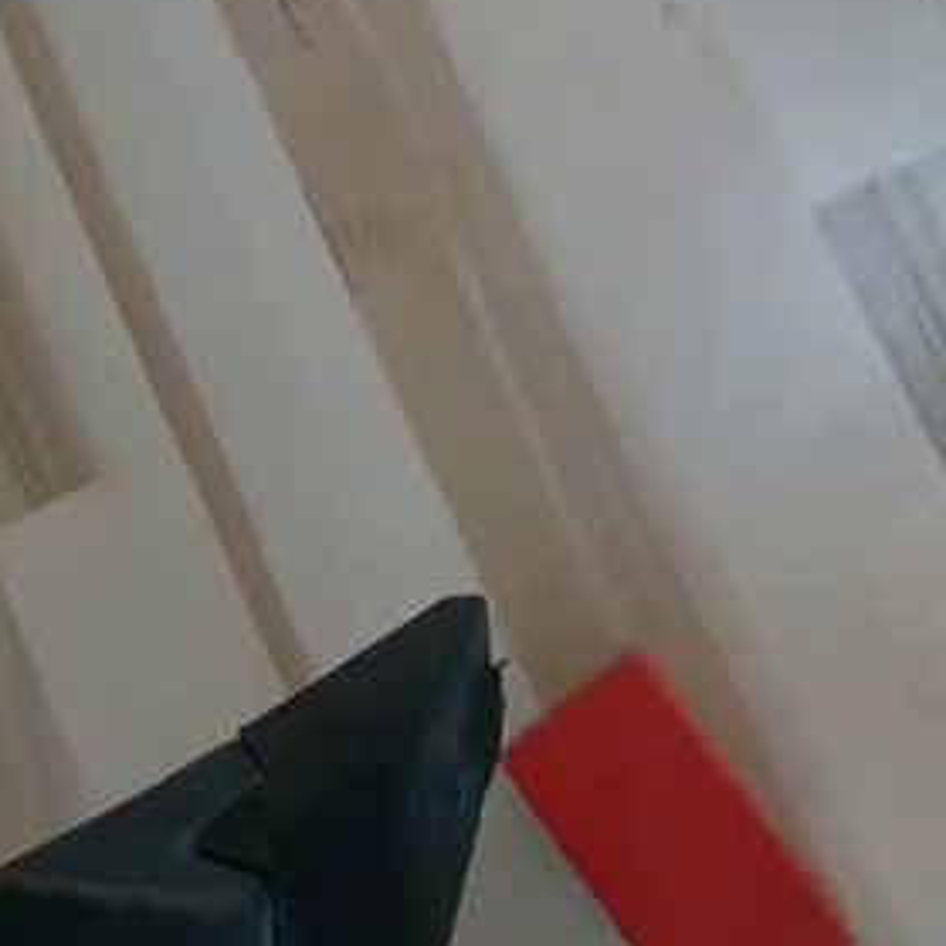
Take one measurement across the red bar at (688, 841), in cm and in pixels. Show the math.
Actual size ≈ 2.9 cm
Edges: (605, 903), (752, 794)
Size in pixels = sqrt((752 - 605)^2 + (903 - 794)^2) = 183 px
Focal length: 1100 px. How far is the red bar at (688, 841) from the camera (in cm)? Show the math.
Depth = focal length * actual size / size in pixels = 1100 * 2.9 / 183 = 17.4 cm
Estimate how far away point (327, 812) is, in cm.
6.8
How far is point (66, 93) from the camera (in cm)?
22.3
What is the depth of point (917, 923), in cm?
20.4
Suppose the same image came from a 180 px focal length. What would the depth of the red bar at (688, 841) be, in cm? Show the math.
Depth = focal length * actual size / size in pixels = 180 * 2.9 / 183 = 2.9 cm
